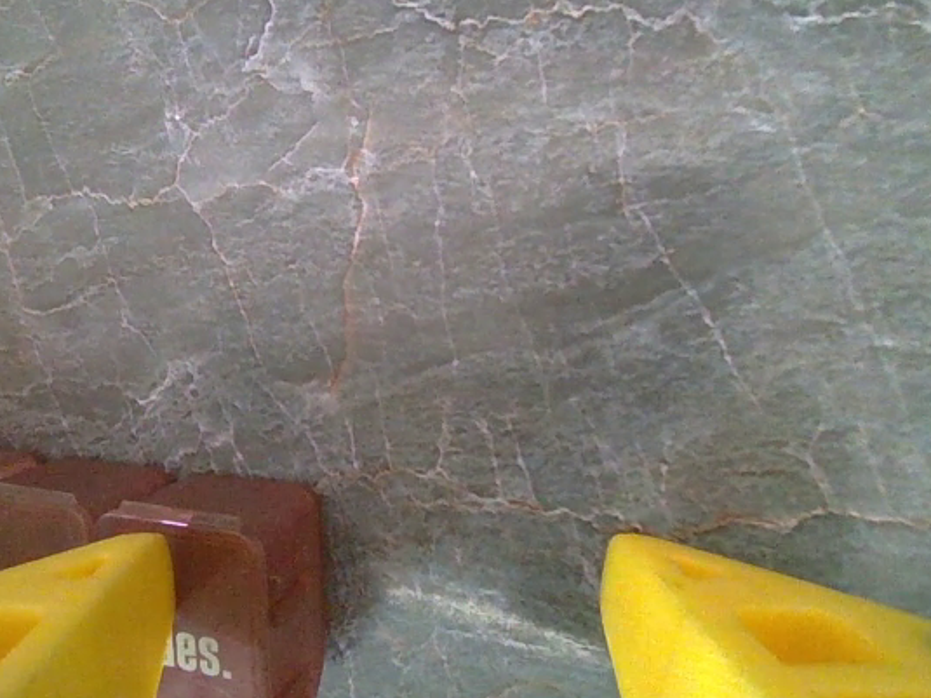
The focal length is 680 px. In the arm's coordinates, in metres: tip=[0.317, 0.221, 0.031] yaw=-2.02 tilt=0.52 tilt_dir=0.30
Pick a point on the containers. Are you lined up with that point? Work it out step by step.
Containers: pixel (249, 552)
Spot straight below the gripper: (420, 529)
Offset right in the image: about -0.016 m
Offset up in the image: about 0.003 m
Image right, in the arm's axes = (cos(yaw), sin(yaw)) = (cos(-2.02), sin(-2.02)) = (-0.434, -0.901)
Image up, in the arm's axes = (-sin(yaw), cos(yaw)) = (0.901, -0.434)
Move = offset right * image right + offset up * image up = -0.016 * (-0.434, -0.901) + 0.003 * (0.901, -0.434) = (0.010, 0.013) m
Target = tip + move = (0.317, 0.221) + (0.010, 0.013) = (0.327, 0.234) m
Distance to move = sqrt(0.010^2 + 0.013^2) = 0.016 m
Lined up (within 0.02 m)? 0.016 < 0.02, so yes
